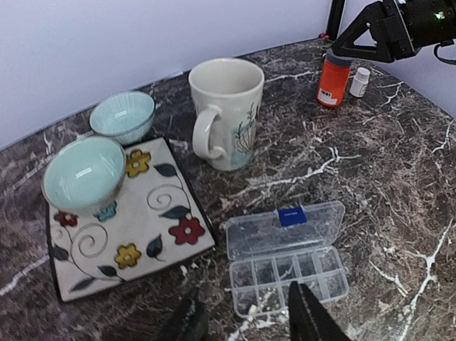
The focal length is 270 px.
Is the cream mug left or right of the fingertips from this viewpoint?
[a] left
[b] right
[a] left
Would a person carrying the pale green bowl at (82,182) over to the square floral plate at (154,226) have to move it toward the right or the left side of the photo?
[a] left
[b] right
[b] right
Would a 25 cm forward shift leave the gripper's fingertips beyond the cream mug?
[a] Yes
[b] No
[b] No
